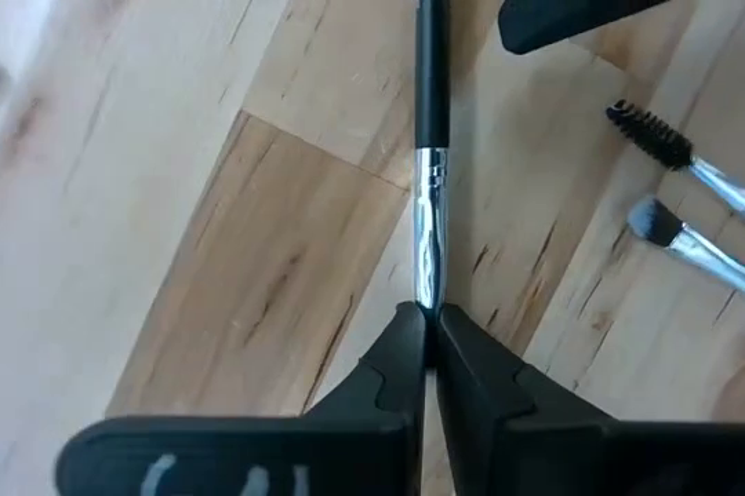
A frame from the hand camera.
Input: Suppose the black handle at 428,69 is rotated so it points at the small flat brush at 662,229. Does it then point left or right in the camera's view?
Output: right
Input: To help someone find the black handle at 428,69, should I tell them to look right of the spoolie at 653,131 in the image?
Output: no
Input: Which image direction, left or right, takes a centred tool away from the spoolie at 653,131?
Output: left
Input: Cutting away the image from the bottom up, is the black handle at 428,69 gone before the silver ferrule at 431,207?
Output: no
Input: Which side of the silver ferrule at 431,207 needs a block so the small flat brush at 662,229 can't slide sideways into it, right or left, from the camera's view?
Output: right
